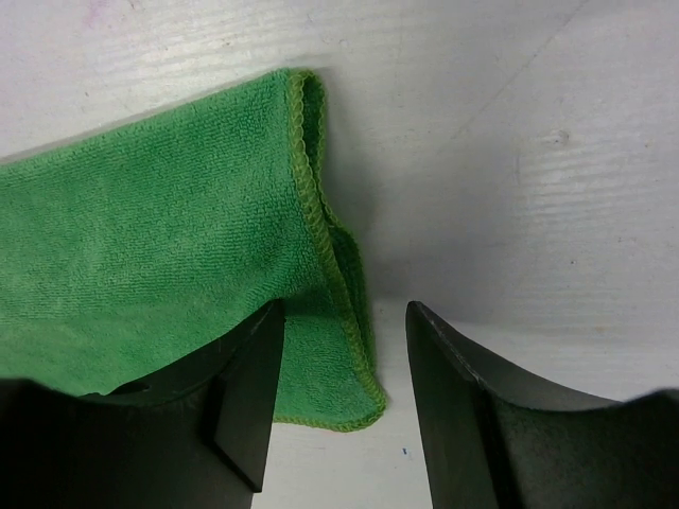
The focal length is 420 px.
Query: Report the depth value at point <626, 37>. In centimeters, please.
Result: 10.0 cm.
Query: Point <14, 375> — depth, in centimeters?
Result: Close to 23.0 cm.
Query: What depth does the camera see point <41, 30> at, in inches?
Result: It's about 5.4 in away.
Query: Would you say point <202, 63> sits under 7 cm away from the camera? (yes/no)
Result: No.
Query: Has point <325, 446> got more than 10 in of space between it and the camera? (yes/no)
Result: No.
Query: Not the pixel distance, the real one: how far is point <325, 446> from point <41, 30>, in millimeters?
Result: 201 mm or so.
